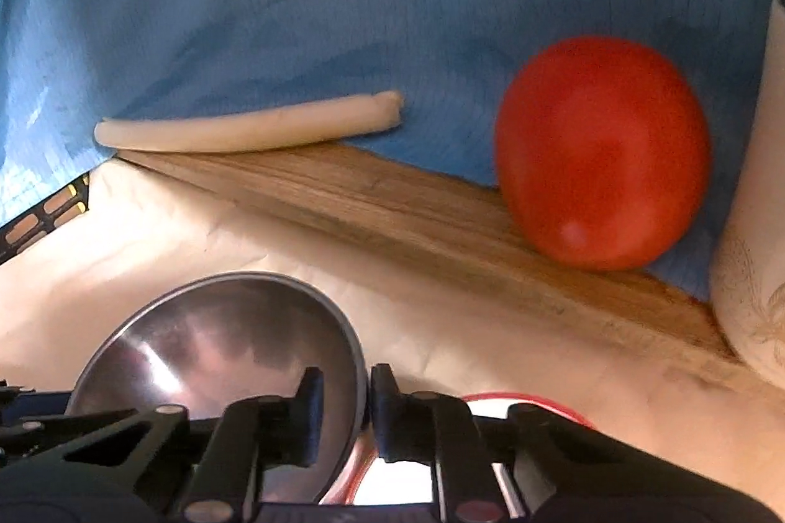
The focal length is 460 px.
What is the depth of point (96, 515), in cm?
4.9
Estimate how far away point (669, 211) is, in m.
0.101
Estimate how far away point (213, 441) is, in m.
0.077
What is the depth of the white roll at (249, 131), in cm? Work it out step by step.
True size ≈ 2.1 cm
Endpoints: (248, 112), (252, 152)
Size in the image = √((252 - 248)² + (152 - 112)²) = 40 px
Distance from the camera = focal length · true size / size in the image = 460 · 2.1 / 40 = 24.1 cm
